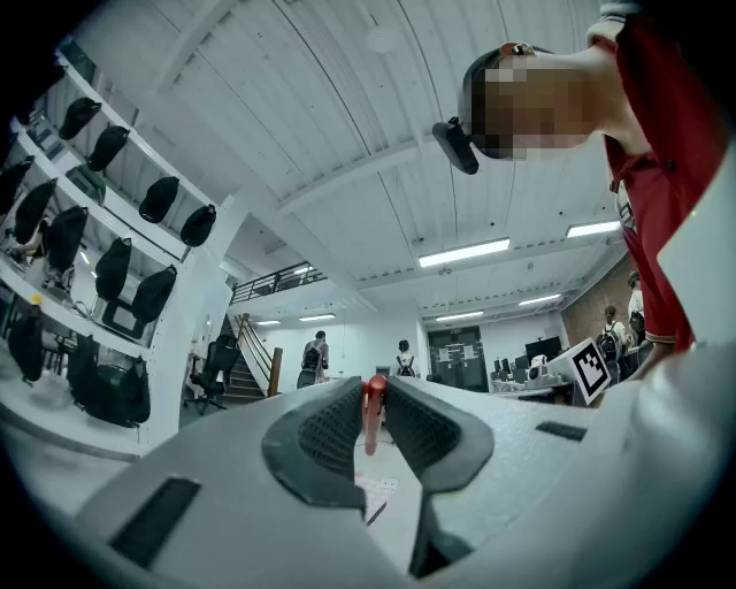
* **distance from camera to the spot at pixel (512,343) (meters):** 4.83
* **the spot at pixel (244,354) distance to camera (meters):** 4.13
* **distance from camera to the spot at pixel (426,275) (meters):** 2.97
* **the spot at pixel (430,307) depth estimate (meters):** 4.75
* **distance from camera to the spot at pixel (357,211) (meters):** 2.03
